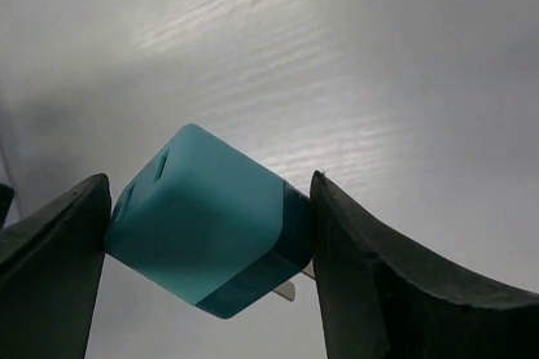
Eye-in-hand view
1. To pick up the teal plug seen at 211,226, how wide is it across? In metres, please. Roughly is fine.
It's about 0.05 m across.
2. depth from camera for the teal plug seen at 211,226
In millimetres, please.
About 127 mm from the camera.
